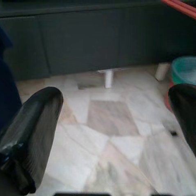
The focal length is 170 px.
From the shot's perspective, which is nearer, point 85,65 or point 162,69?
point 85,65

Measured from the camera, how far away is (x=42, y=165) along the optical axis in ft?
0.25

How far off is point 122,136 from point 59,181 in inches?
14.79

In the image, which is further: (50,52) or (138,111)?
(138,111)

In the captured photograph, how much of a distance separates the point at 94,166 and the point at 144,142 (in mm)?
278

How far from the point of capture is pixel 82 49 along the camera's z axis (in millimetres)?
804

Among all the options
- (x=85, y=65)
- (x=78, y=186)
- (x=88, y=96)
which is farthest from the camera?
(x=88, y=96)

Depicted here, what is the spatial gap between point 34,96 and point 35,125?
0.92 inches

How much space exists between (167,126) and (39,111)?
0.94 meters

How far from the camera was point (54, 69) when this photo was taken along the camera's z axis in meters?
0.84

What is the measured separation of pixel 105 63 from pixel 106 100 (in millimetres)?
253

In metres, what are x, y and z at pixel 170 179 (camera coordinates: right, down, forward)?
(0.310, 0.349, 0.731)

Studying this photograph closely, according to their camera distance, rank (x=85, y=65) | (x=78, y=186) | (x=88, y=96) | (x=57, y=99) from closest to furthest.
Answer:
(x=57, y=99), (x=78, y=186), (x=85, y=65), (x=88, y=96)

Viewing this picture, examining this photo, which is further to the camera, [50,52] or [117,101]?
[117,101]

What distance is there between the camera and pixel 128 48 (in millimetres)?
849

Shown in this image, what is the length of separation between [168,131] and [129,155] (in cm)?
25.9

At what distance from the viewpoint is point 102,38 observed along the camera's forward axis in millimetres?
787

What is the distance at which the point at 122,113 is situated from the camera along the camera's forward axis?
3.193 feet

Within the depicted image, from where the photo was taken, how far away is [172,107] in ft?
0.34

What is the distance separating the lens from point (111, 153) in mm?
806

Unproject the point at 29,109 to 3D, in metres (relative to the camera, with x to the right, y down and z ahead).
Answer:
(-0.028, 0.005, 0.067)

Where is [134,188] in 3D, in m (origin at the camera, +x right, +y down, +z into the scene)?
(0.154, 0.378, 0.702)

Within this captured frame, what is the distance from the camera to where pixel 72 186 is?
0.70 m
